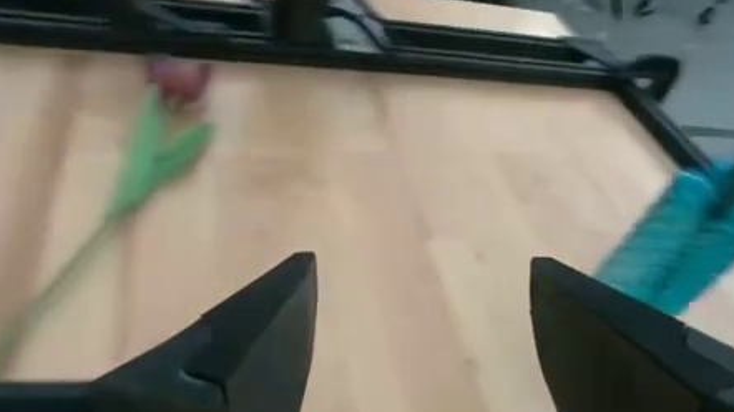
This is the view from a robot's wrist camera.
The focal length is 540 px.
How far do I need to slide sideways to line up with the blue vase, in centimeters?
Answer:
16.4 cm right
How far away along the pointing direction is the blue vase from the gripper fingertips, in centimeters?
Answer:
around 16.2 cm
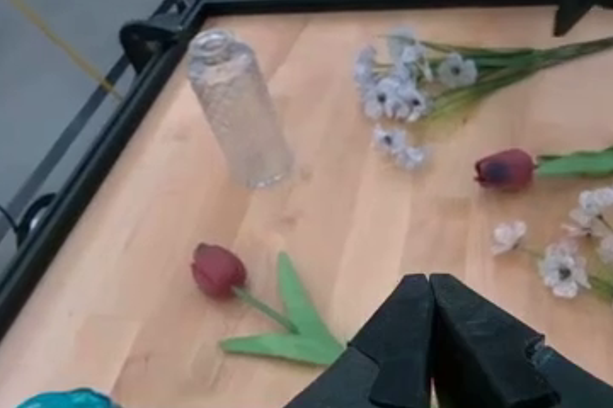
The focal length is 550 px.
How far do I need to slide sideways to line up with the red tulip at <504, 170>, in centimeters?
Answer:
8.8 cm right
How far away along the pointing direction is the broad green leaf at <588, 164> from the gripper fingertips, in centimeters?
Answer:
around 32.0 cm
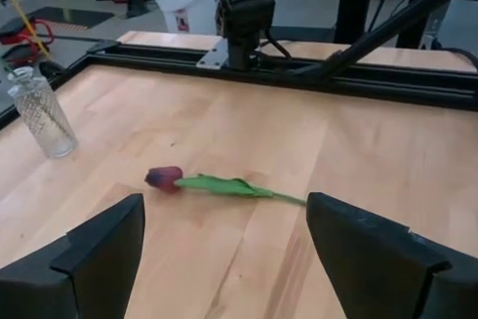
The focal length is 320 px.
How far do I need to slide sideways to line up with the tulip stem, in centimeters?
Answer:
9.0 cm right
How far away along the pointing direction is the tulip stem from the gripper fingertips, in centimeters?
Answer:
around 23.7 cm
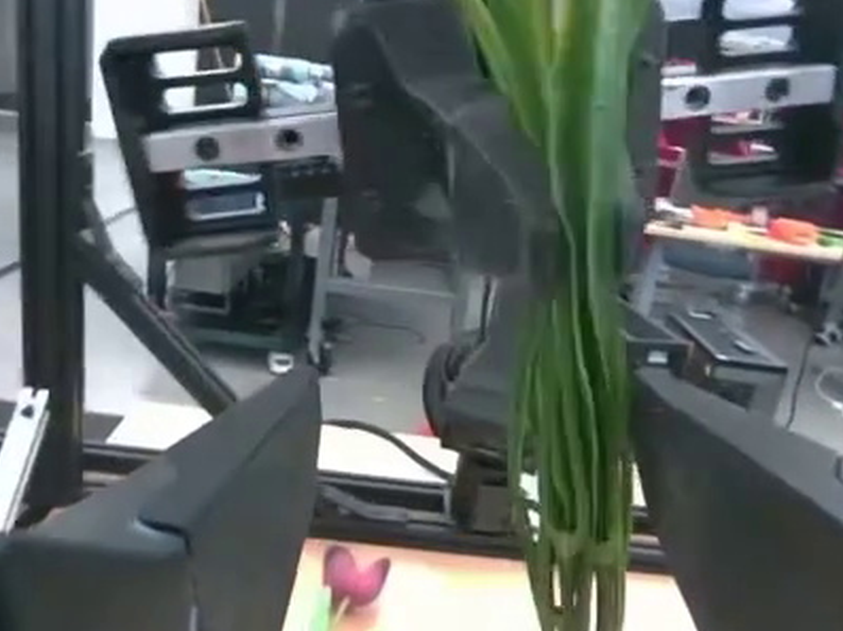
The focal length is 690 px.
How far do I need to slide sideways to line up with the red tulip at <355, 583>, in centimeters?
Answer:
5.0 cm left
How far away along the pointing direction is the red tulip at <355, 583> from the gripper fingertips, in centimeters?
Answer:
around 28.8 cm
